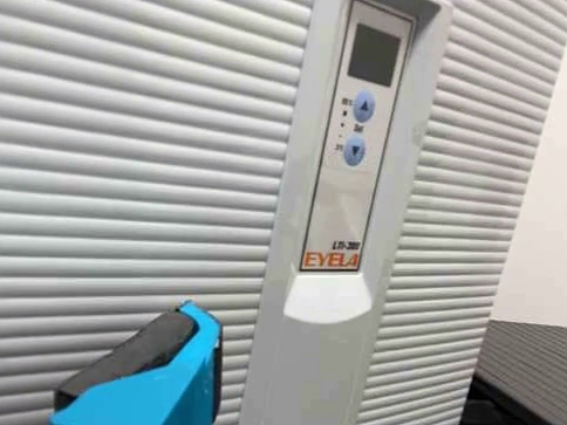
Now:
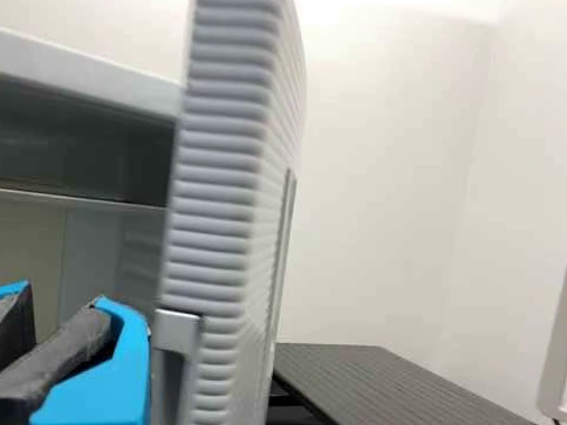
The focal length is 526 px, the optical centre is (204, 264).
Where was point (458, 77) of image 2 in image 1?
out of view
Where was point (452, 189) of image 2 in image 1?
out of view
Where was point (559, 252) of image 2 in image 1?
out of view
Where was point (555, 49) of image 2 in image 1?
out of view
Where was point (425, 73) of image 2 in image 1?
out of view
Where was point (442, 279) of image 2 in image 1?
out of view
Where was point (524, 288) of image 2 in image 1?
out of view
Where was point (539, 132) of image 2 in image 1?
out of view
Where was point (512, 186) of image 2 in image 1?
out of view
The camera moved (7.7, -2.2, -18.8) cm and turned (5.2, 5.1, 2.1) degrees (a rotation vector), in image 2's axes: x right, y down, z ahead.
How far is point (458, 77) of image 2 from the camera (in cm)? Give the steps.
In image 1: out of view, so can't triangulate
Depth ≈ 117.3 cm
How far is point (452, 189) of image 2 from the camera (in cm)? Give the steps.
In image 1: out of view, so can't triangulate
Depth ≈ 120.5 cm
